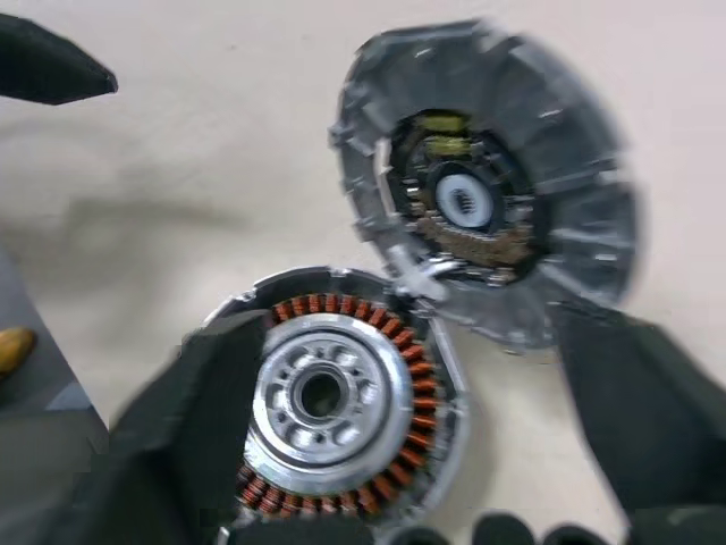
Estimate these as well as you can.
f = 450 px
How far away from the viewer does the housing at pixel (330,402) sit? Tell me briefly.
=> The depth of the housing at pixel (330,402) is 15.1 cm.
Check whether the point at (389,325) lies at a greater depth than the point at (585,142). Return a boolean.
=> True
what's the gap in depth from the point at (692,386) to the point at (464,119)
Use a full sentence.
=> From the camera, the point at (464,119) is more distant than the point at (692,386) by 4.0 cm.
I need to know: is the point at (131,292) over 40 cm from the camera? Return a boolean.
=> False
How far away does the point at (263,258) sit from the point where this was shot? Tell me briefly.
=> The depth of the point at (263,258) is 20.3 cm.
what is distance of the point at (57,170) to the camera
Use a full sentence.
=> In camera coordinates, the point at (57,170) has a depth of 22.9 cm.
